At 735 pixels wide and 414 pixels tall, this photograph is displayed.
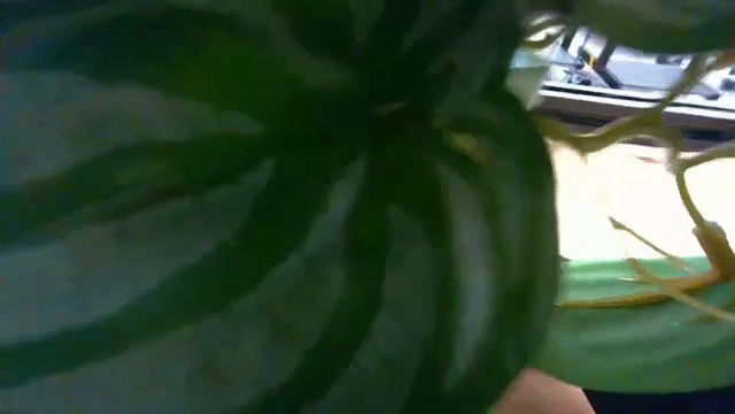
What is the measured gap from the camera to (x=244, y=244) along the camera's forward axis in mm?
64

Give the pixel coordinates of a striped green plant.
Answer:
[287,208]
